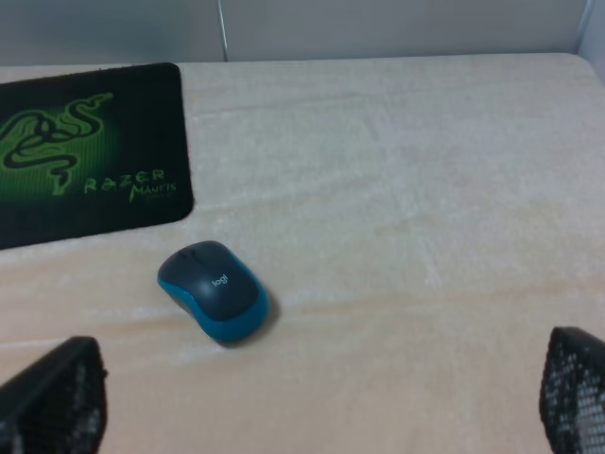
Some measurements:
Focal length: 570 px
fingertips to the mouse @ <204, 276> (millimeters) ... 292
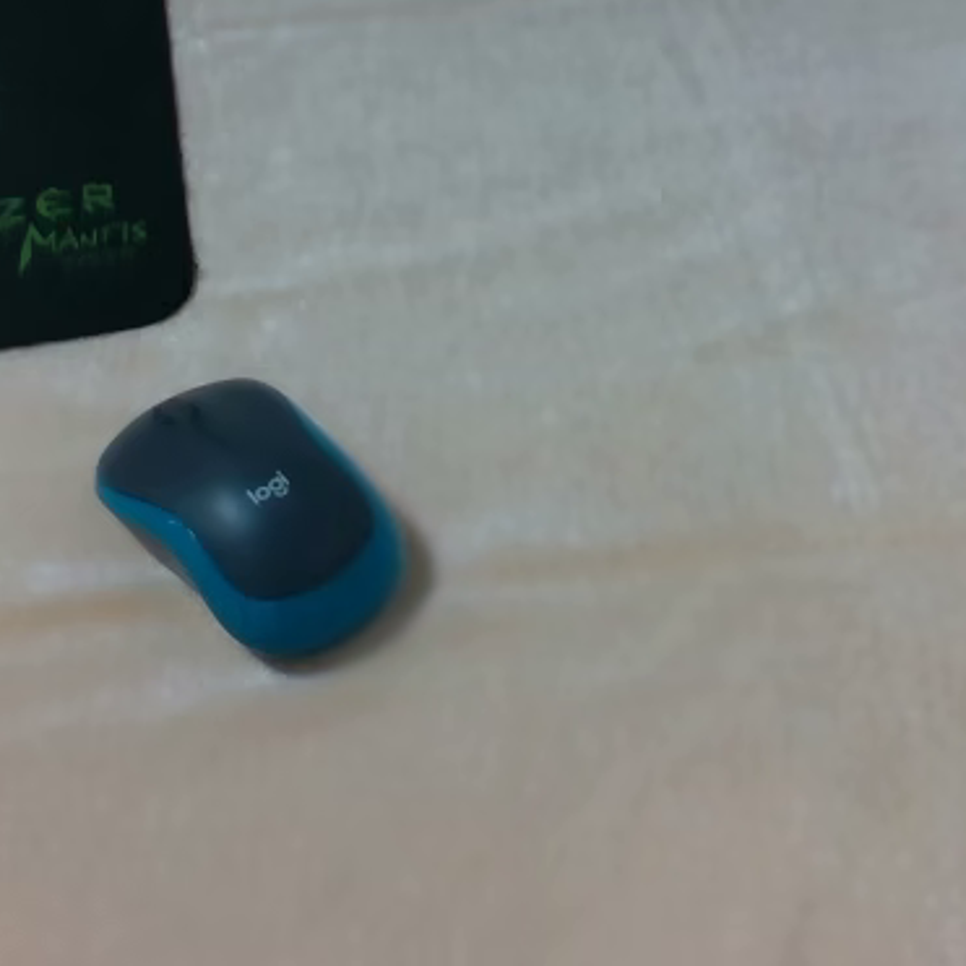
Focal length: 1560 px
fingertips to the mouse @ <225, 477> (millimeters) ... 292
